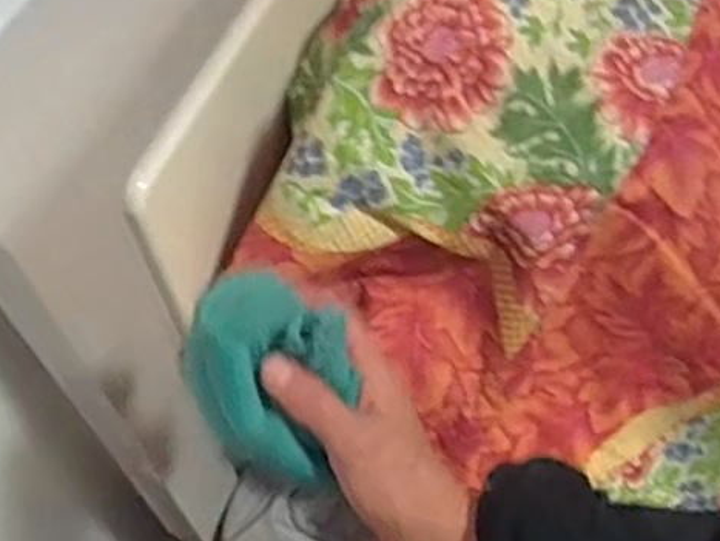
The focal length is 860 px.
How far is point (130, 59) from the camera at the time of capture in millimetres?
632

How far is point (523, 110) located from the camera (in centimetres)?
67.4

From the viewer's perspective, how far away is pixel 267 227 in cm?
70.1

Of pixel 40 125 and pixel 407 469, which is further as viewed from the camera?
pixel 40 125

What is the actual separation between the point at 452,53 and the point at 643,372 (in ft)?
1.065

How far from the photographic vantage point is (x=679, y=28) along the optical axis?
0.710m

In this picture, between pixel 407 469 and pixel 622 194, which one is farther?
pixel 622 194

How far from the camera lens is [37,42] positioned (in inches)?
22.95

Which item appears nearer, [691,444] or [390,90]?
[390,90]

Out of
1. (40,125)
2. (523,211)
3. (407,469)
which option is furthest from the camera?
(523,211)

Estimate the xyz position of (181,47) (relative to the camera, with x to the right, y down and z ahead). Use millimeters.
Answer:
(-138, -173, 659)

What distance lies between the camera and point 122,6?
2.054 ft

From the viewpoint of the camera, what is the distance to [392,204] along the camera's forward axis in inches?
27.14

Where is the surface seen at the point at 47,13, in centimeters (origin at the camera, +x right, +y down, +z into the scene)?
(-21.6, -17.8, 58.7)

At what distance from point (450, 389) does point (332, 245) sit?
6.41 inches

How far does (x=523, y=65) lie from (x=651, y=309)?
0.760ft

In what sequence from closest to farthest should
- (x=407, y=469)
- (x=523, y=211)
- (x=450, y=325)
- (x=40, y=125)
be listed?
(x=407, y=469) → (x=40, y=125) → (x=523, y=211) → (x=450, y=325)

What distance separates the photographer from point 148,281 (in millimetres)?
667

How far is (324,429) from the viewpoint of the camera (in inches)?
16.67

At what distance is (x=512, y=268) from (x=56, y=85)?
14.69 inches

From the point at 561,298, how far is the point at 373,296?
6.37 inches

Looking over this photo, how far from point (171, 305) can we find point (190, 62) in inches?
7.74

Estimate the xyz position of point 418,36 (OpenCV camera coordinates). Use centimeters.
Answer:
(4.5, -18.2, 66.6)
